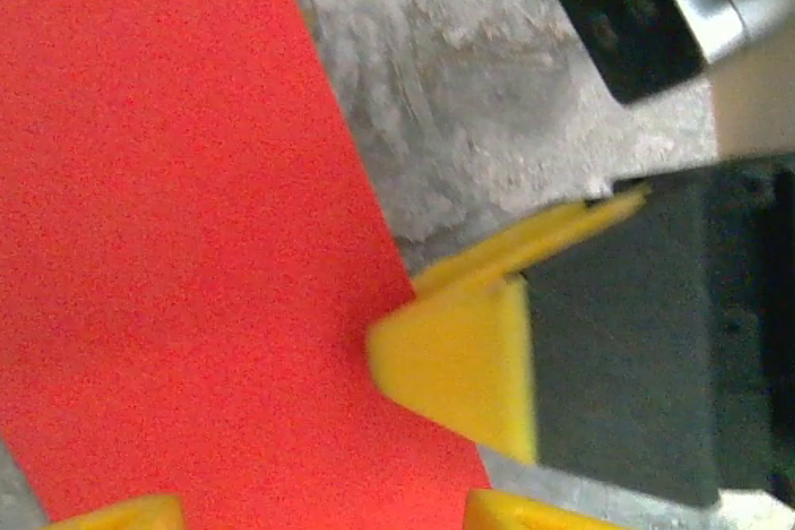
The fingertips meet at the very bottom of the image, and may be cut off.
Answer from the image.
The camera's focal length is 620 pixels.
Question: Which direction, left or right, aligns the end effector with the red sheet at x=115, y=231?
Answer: Left, judging by the image.

